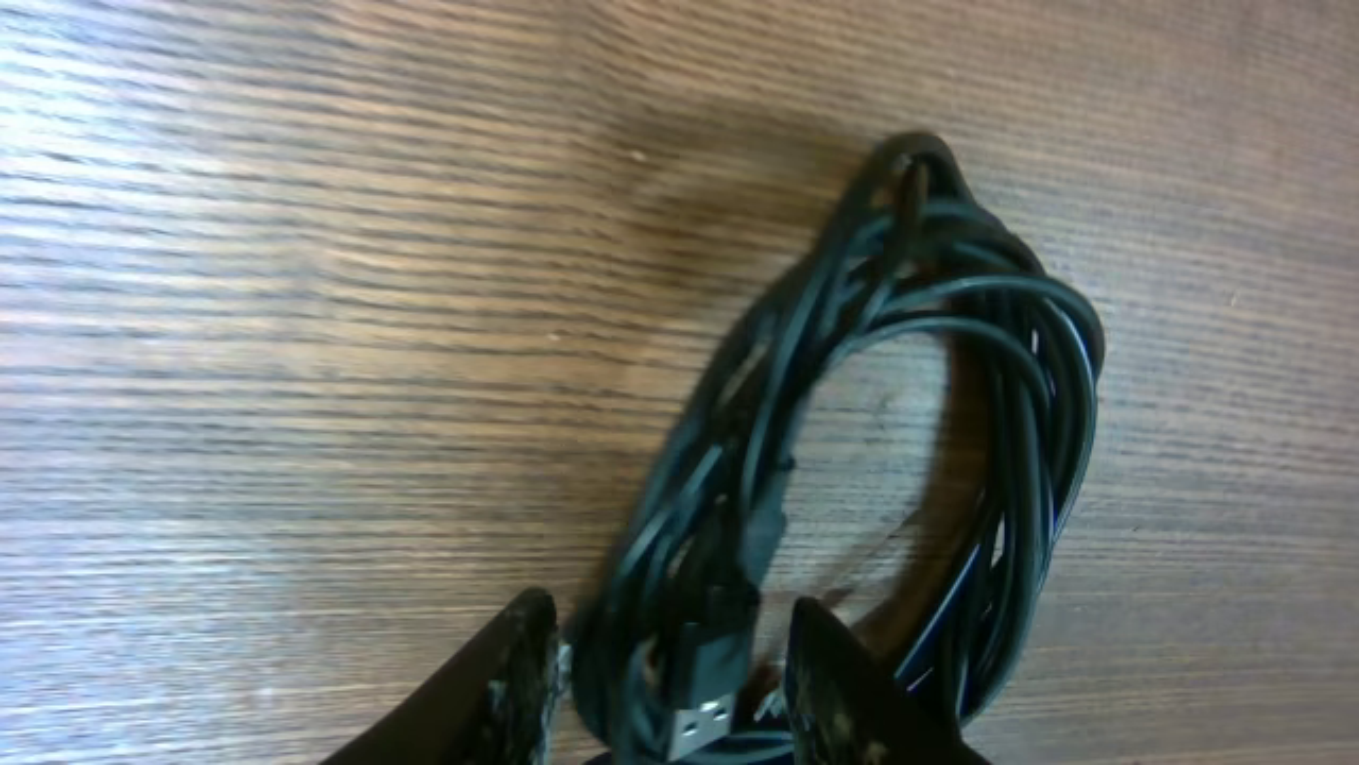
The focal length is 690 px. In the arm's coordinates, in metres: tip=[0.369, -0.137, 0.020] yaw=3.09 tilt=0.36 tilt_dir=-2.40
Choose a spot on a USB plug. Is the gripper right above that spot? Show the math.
USB plug: at (701, 719)
Where the gripper would land: (643, 563)
Gap right in the picture ≈ 0.007 m
Gap up in the picture ≈ -0.023 m
Picture right, in the arm's axes = (cos(yaw), sin(yaw)) = (cos(3.09), sin(3.09)) = (-0.999, 0.052)
Picture up, in the arm's axes = (-sin(yaw), cos(yaw)) = (-0.052, -0.999)
Move = gap right × picture right + gap up × picture up = 0.007 × (-0.999, 0.052) + (-0.023) × (-0.052, -0.999) = (-0.006, 0.023) m
Goal = tip + move = (0.369, -0.137) + (-0.006, 0.023) = (0.363, -0.114) m
Length of the move = √((-0.006)² + 0.023²) = 0.024 m
Lined up (within 0.02 m)? 0.024 ≥ 0.02, so no
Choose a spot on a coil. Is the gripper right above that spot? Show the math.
Coil: at (999, 404)
Where the gripper would land: (643, 563)
Gap right in the picture ≈ 0.074 m
Gap up in the picture ≈ 0.022 m
Picture right, in the arm's axes = (cos(yaw), sin(yaw)) = (cos(3.09), sin(3.09)) = (-0.999, 0.052)
Picture up, in the arm's axes = (-sin(yaw), cos(yaw)) = (-0.052, -0.999)
Move = gap right × picture right + gap up × picture up = 0.074 × (-0.999, 0.052) + 0.022 × (-0.052, -0.999) = (-0.075, -0.018) m
Goal = tip + move = (0.369, -0.137) + (-0.075, -0.018) = (0.294, -0.155) m
Length of the move = √((-0.075)² + (-0.018)²) = 0.077 m
Lined up (within 0.02 m)? 0.077 ≥ 0.02, so no
